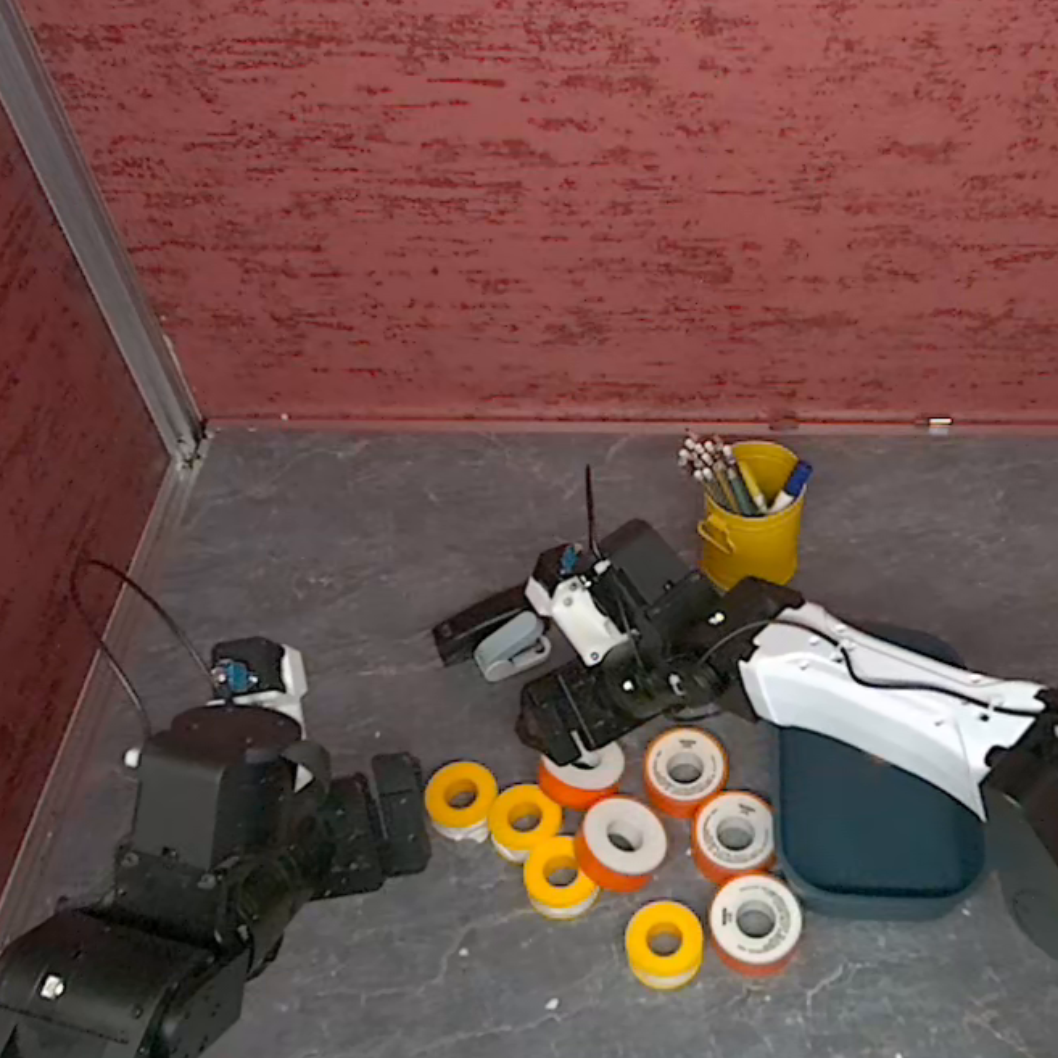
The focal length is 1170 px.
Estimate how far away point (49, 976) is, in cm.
46.2
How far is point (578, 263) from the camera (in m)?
1.108
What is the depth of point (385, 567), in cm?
111.7
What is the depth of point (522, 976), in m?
0.875
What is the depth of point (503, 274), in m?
1.118
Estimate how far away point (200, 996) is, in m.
0.476
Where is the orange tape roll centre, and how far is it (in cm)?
(622, 841), 92.1 cm
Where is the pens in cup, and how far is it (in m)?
(709, 459), 0.978 m
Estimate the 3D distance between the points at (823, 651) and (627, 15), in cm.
55.2
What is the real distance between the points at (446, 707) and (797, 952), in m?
0.366
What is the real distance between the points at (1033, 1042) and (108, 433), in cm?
98.0
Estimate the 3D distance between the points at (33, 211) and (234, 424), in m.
0.308
